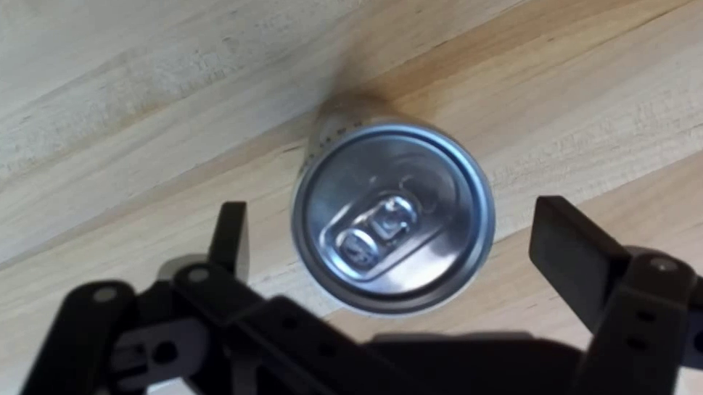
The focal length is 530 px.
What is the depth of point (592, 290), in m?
0.130
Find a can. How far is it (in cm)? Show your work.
Position in the image: (392, 206)
Endpoints: (346, 304), (431, 126)
Size in pixels = √((431 − 346)² + (304 − 126)²) = 197 px
Physical size ≈ 6.0 cm
Distance from the camera = focal length × physical size ÷ size in pixels = 530 × 6.0 ÷ 197 = 16.1 cm
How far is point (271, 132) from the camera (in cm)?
27.2
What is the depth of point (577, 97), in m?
0.260
